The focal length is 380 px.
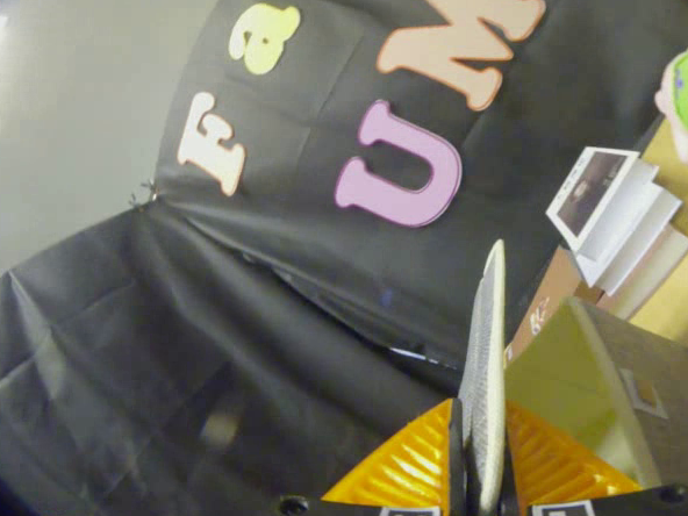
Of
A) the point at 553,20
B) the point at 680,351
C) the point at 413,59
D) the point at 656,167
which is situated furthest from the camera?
the point at 413,59

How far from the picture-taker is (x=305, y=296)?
3.655ft

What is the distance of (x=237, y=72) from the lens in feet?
3.33

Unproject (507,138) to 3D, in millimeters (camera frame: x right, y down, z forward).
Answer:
(351, -314, 762)

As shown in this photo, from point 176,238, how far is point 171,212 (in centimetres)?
17.2

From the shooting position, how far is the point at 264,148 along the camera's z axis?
1.06 metres

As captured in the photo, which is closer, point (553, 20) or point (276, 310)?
point (553, 20)

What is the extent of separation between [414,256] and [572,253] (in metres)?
0.51

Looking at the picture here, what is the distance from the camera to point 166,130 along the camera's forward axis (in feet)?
4.09

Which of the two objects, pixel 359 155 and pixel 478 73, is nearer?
pixel 478 73

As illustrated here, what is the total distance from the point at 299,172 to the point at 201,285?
18.21 inches

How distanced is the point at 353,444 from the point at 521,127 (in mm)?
889

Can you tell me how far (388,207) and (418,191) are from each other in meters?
0.10

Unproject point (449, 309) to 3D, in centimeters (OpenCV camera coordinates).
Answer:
(28.0, 16.2, 99.5)

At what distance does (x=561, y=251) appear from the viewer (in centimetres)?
54.4

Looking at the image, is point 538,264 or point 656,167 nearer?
point 656,167

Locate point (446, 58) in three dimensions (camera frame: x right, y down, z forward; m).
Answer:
(0.197, -0.528, 0.745)

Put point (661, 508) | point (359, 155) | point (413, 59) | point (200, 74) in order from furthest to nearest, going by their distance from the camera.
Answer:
point (200, 74), point (359, 155), point (413, 59), point (661, 508)

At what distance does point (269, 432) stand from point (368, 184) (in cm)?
72.1

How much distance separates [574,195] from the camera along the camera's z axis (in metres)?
0.54

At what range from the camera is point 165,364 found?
84.9 centimetres

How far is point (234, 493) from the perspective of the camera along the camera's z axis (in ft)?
2.00

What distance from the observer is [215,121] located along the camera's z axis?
1.12m
